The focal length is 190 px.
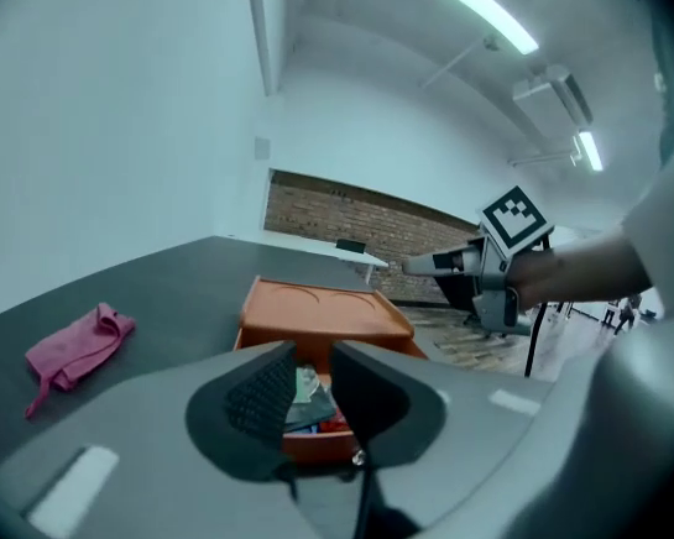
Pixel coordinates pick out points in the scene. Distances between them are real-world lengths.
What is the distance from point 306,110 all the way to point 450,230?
2.34m

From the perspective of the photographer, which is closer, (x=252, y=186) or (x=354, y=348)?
(x=354, y=348)

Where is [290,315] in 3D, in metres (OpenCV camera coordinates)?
(-0.060, 0.061, 0.235)

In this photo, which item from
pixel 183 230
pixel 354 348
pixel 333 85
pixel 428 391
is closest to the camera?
pixel 428 391

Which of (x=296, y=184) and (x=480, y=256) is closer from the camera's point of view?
(x=480, y=256)

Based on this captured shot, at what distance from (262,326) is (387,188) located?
2.06 meters

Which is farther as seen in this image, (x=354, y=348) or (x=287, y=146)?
(x=287, y=146)

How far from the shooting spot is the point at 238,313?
31.9cm

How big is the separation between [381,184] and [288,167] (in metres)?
0.99

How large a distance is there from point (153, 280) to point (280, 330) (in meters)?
0.37

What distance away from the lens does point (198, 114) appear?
46.3cm

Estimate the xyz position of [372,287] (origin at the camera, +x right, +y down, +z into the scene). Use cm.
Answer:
(44.7, 22.5, 233.7)

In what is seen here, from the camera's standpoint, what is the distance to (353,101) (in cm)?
154.7

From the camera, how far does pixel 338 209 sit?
197.4 cm

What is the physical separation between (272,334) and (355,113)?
7.278 feet

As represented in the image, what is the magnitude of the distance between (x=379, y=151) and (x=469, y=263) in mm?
2029

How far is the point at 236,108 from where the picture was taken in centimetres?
76.3

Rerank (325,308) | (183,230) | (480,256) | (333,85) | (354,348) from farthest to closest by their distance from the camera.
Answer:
(333,85), (183,230), (325,308), (480,256), (354,348)

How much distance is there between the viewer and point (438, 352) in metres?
0.34

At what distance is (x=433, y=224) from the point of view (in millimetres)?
2314

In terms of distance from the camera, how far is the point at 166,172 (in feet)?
1.37

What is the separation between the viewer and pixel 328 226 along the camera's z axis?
1999 mm

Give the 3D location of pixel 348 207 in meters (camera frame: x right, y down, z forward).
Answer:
(0.131, -0.685, 1.992)
